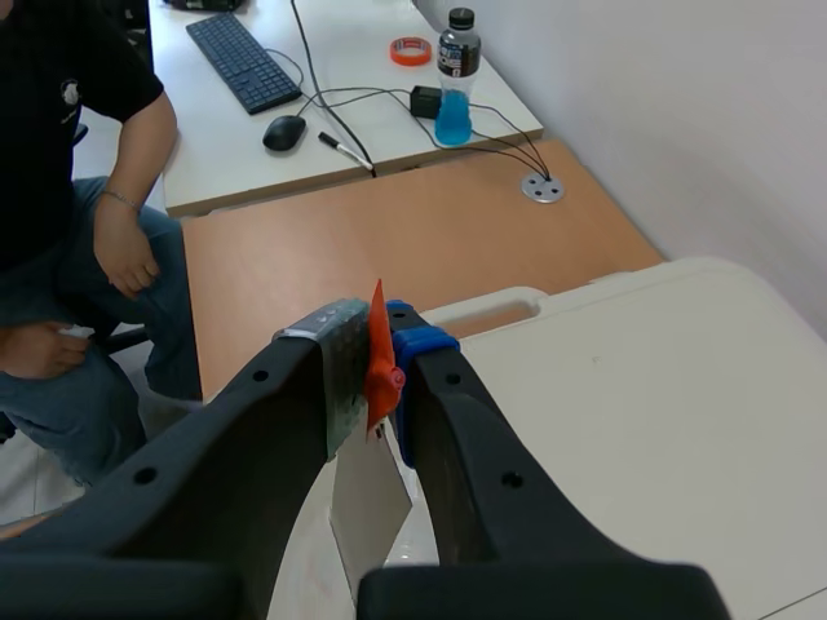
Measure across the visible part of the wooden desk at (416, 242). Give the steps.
Real size ≈ 68.7 cm
Opposite edges: (192, 309), (601, 188)
Apparent size = √((601 - 192)² + (309 - 188)²) = 427 px
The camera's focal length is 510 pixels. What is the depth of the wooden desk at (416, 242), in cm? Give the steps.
Distance from the camera = focal length × real size / apparent size = 510 × 68.7 / 427 = 82.1 cm
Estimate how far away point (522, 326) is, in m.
0.44
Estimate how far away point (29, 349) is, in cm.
83.6
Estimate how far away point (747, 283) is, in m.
0.47
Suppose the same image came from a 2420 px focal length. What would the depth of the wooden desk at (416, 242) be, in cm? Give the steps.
Distance from the camera = focal length × real size / apparent size = 2420 × 68.7 / 427 = 389.4 cm
